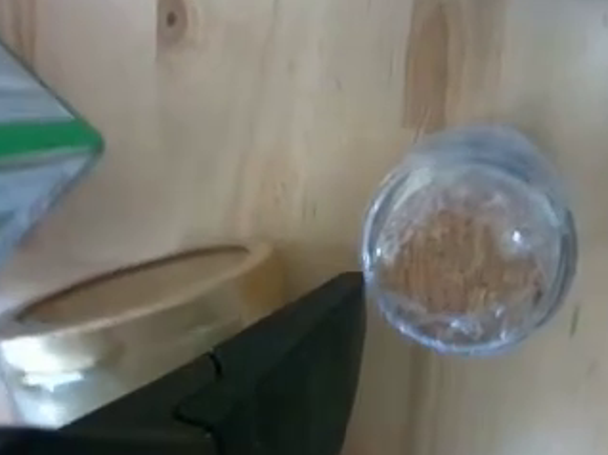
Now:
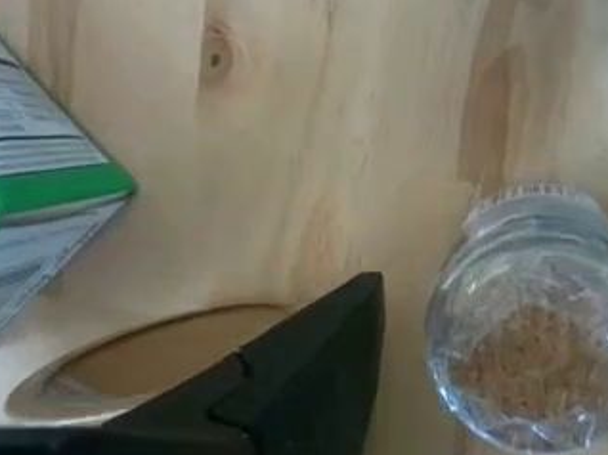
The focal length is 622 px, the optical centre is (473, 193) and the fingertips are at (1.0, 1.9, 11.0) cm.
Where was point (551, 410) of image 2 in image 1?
[470, 307]
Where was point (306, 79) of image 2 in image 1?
[258, 35]
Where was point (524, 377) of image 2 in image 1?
[446, 279]
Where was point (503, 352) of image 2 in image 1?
[426, 257]
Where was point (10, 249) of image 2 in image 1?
out of view
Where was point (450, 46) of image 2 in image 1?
[390, 0]
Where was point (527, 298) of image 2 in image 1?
[447, 210]
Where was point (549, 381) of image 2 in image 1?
[468, 282]
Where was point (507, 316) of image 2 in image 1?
[428, 225]
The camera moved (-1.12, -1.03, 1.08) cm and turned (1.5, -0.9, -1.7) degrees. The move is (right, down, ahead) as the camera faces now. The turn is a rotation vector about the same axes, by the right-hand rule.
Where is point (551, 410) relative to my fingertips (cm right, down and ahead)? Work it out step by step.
Match in image 1: (470, 307)
Lens distortion: small
Without the rotation = (470, 307) rotated by (-1.5, 0.9, 1.7) degrees = (476, 324)
Parallax in y = 324 - 410 = -86 px
Pixels from centre = 324 - 193 = 131 px
Depth = (focal length * move down - pixels from centre * move ahead) / parallax = (622 * (-1.03) - 131 * 1.08) / (-86) = (-640.66 - 141.48) / (-86) = -782.14 / (-86) = 9.1 cm
Right of the camera = (x - centre x) * depth / focal length = (551 - 473) * 9.1 / 622 = 1.1 cm
Down from the camera = (y - centre y) * depth / focal length = (410 - 193) * 9.1 / 622 = 3.2 cm
Offset = (right, down, depth) - fingertips = (1.1, 3.2, 9.1) - (1.0, 1.9, 11.0) = (0.1, 1.3, -1.9) cm
Between the fingers? yes
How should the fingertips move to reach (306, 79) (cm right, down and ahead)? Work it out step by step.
Match in image 1: (258, 35)
Lens distortion: small
Without the rotation = (258, 35) rotated by (-1.5, 0.9, 1.7) degrees = (275, 47)
Parallax in y = 47 - 79 = -32 px
Pixels from centre = 47 - 193 = -146 px
Depth = (focal length * move down - pixels from centre * move ahead) / parallax = (622 * (-1.03) - (-146) * 1.08) / (-32) = (-640.66 - (-157.68)) / (-32) = -482.98 / (-32) = 15.1 cm
Right of the camera = (x - centre x) * depth / focal length = (306 - 473) * 15.1 / 622 = -4.1 cm
Down from the camera = (y - centre y) * depth / focal length = (79 - 193) * 15.1 / 622 = -2.8 cm
Offset = (right, down, depth) - fingertips = (-4.1, -2.8, 15.1) - (1.0, 1.9, 11.0) = (-5.1, -4.7, 4.1) cm
Between the fingers? no
